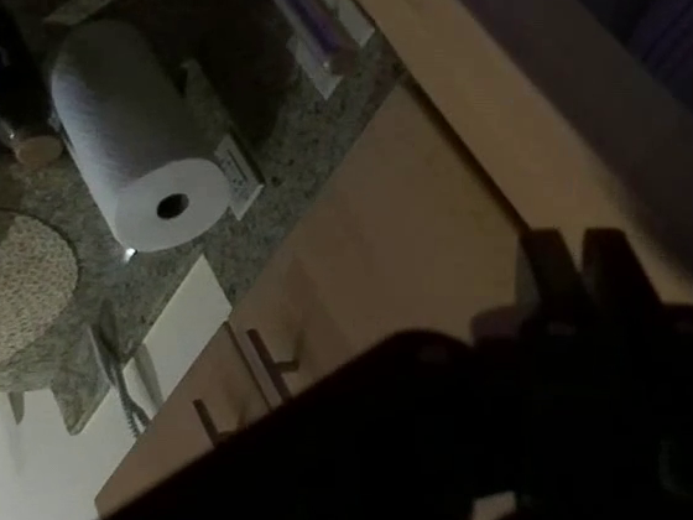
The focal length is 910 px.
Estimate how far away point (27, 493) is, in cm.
156.2
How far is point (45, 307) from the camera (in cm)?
133.5
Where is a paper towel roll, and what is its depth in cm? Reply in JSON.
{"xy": [142, 155], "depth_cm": 105.9}
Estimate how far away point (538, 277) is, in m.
0.149
